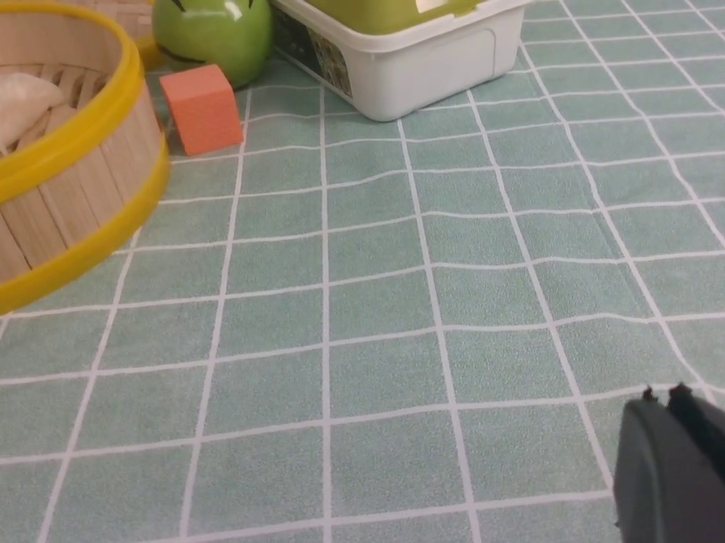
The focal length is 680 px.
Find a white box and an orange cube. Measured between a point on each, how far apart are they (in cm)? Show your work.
White box: pixel (394, 72), depth ≈ 38.5 cm
Orange cube: pixel (199, 95), depth ≈ 37.6 cm
Offset across the image ≈ 10.8 cm
Depth offset = 38.5 − 37.6 = 0.9 cm
Total distance = √(offset across the image² + depth offset²) = √(10.8² + 0.9²) = 10.8 cm
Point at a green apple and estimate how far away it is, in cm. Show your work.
Location: (209, 31)
Opposite edges: (156, 44), (272, 44)
Apparent size = 272 − 156 = 116 px
Real size ≈ 6.9 cm
Depth = focal length × real size / apparent size = 680 × 6.9 / 116 = 40.4 cm
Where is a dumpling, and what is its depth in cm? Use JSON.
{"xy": [21, 95], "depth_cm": 36.2}
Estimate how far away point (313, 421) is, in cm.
25.8
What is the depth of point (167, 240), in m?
0.345
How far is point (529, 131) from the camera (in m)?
0.404
